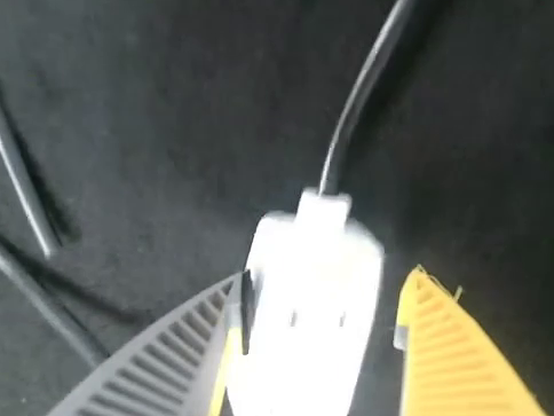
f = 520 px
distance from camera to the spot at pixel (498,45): 0.12m
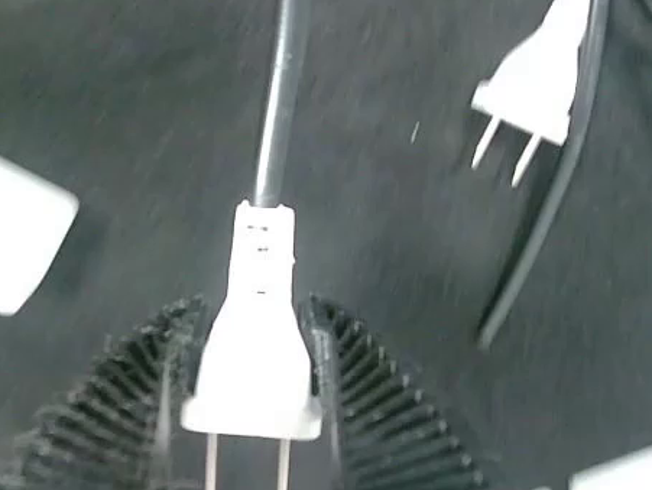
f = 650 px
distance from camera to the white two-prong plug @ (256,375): 0.11m
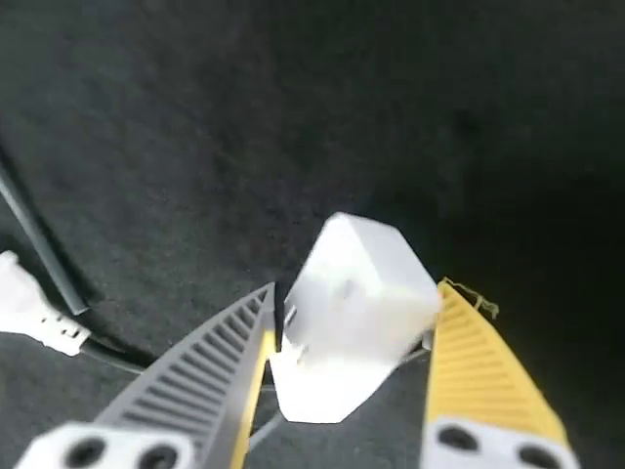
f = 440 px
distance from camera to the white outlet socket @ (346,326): 0.11m
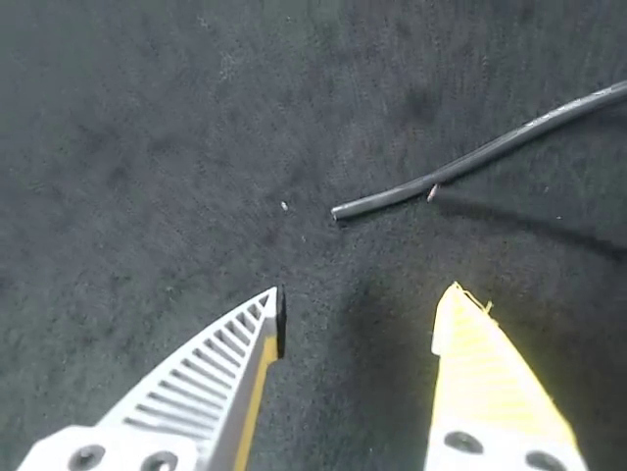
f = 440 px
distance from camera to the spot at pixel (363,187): 0.16m
